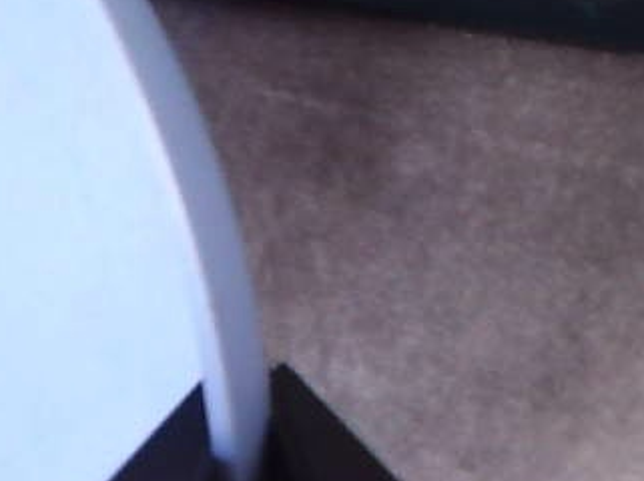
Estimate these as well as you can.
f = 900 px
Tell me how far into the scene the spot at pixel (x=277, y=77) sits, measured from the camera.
24.7 cm or so.

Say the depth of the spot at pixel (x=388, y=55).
23.4 cm.

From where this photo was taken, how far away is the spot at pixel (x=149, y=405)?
Approximately 13.2 cm.

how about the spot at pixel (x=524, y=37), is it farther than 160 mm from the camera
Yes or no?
yes

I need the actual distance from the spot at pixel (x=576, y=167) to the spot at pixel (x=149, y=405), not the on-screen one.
roughly 12.3 cm

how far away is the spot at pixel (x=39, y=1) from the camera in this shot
It's about 12.3 cm away.

